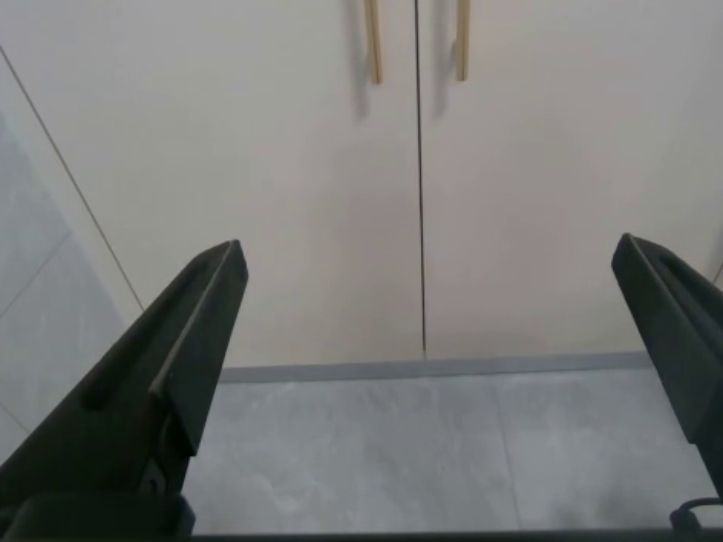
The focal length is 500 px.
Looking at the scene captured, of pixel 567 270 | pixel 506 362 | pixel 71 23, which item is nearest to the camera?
pixel 71 23

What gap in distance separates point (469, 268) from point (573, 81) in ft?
0.88

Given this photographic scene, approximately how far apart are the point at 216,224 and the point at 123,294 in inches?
7.77

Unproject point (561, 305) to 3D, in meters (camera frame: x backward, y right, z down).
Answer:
(-0.706, 0.294, 0.051)

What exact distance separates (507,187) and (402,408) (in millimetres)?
455

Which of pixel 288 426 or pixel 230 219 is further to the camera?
pixel 288 426

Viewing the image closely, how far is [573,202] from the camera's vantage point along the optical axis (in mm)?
591

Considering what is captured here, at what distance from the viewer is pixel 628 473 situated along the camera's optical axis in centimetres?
72.5

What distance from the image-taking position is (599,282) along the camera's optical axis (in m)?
0.67

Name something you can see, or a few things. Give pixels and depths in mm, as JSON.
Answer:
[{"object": "cabinet doors", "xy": [290, 178], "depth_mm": 587}]

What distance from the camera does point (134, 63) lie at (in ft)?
1.67

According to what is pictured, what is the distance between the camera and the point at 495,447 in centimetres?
78.3

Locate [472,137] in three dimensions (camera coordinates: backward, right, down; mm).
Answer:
(-542, 124, -148)

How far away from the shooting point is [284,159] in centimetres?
57.1

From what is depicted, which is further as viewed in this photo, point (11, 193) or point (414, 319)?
point (414, 319)

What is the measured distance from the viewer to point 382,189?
1.939 feet

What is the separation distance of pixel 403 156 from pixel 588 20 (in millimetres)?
229

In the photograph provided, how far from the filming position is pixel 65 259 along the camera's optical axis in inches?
24.91
